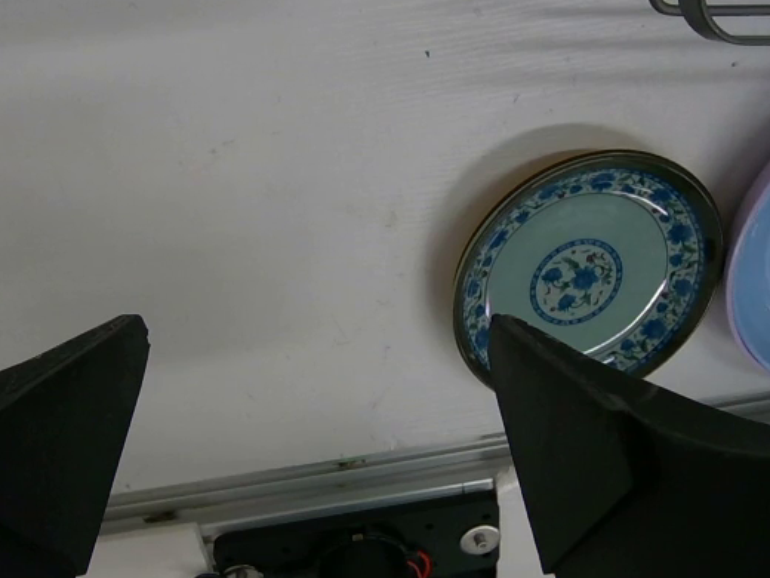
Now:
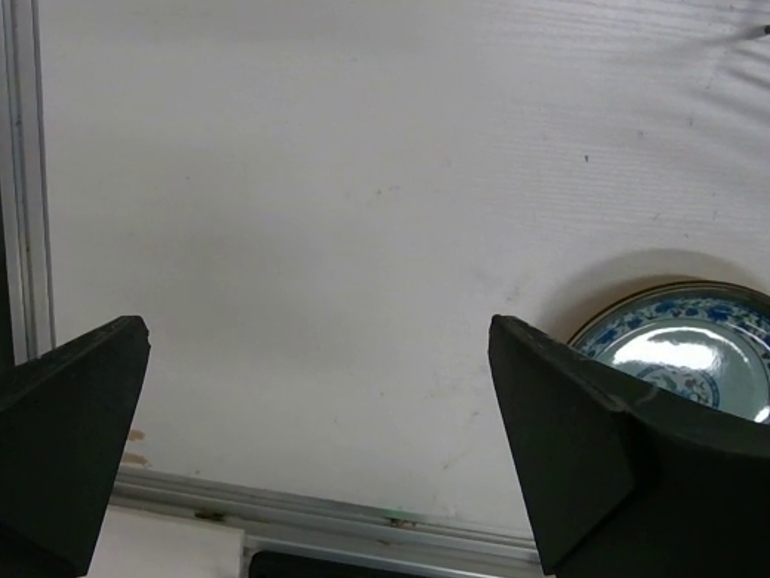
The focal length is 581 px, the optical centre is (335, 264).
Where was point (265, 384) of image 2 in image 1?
[166, 383]
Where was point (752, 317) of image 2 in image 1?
[635, 177]
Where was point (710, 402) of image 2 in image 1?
[613, 269]
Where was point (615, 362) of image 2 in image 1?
[513, 260]
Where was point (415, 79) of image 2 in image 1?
[209, 11]
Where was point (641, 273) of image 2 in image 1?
[516, 161]
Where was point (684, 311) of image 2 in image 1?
[569, 190]
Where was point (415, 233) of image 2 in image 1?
[268, 185]
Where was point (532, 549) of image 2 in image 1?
[480, 450]
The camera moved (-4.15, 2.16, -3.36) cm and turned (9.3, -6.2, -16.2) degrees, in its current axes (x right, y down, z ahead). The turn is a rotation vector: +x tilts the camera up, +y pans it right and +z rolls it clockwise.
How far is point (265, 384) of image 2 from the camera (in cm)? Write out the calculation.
In image 1: (166, 383)
Lens distortion: small
With the camera's turn undone = (166, 383) rotated by (-9.3, 6.2, 16.2) degrees = (186, 434)
Shift in x = 186 - 265 = -79 px
Pixels from centre = 186 - 335 = -149 px
Depth = (focal length × move right - pixels from centre × move ahead) / shift = (581 × (-4.15) - (-149) × (-3.36)) / (-79) = (-2411.15 - 500.64) / (-79) = -2911.79 / (-79) = 36.9 cm
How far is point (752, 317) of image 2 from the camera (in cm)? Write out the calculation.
In image 1: (635, 177)
Lens distortion: small
With the camera's turn undone = (635, 177) rotated by (-9.3, 6.2, 16.2) degrees = (719, 370)
Shift in y = 370 - 317 = 53 px
Pixels from centre = 370 - 264 = 106 px
Depth = (focal length × move down - pixels from centre × move ahead) / shift = (581 × 2.16 - 106 × (-3.36)) / 53 = (1254.96 - (-356.16)) / 53 = 1611.12 / 53 = 30.4 cm
